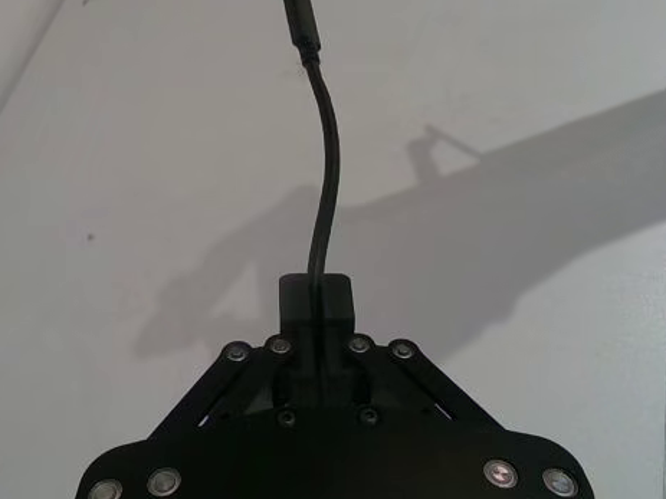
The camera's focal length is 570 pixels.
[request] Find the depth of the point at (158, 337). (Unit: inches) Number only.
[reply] 12.2
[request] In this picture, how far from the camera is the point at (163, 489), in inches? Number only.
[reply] 4.0
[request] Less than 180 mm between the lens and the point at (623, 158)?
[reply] no
